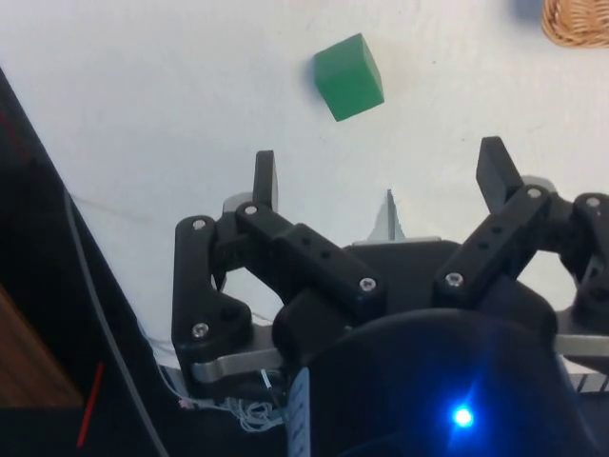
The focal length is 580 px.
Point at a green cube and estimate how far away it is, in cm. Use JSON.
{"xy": [349, 76], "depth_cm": 52.0}
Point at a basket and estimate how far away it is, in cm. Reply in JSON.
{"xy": [577, 27], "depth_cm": 47.7}
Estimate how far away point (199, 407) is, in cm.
112.9
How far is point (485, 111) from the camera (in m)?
0.603
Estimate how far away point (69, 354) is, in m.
1.229
